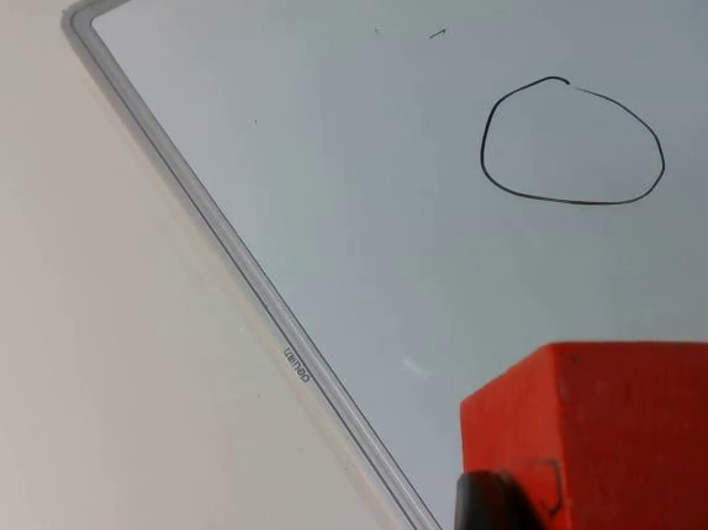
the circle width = 0.106 meters.
